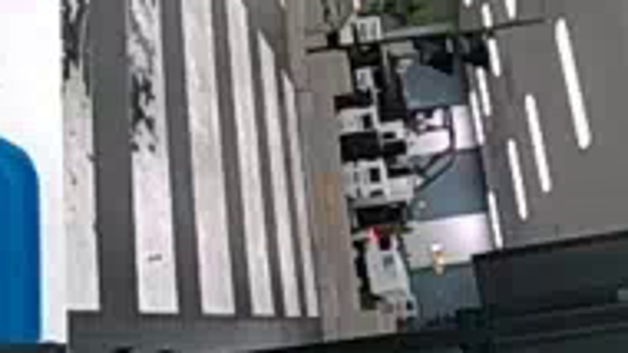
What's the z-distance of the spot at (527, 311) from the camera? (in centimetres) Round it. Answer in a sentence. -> Looking through the camera, the spot at (527, 311) is about 160 centimetres away.
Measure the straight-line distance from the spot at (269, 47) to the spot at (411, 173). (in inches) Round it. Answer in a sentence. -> The distance separating the spot at (269, 47) and the spot at (411, 173) is roughly 109 inches.
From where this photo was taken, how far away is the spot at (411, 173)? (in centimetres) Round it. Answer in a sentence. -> The spot at (411, 173) sits 805 centimetres from the camera.
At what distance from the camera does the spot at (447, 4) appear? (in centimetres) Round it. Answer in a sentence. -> In this image, the depth of the spot at (447, 4) is roughly 778 centimetres.
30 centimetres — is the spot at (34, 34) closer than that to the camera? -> No.
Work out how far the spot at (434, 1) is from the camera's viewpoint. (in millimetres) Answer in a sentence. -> In this image, the depth of the spot at (434, 1) is roughly 7827 millimetres.
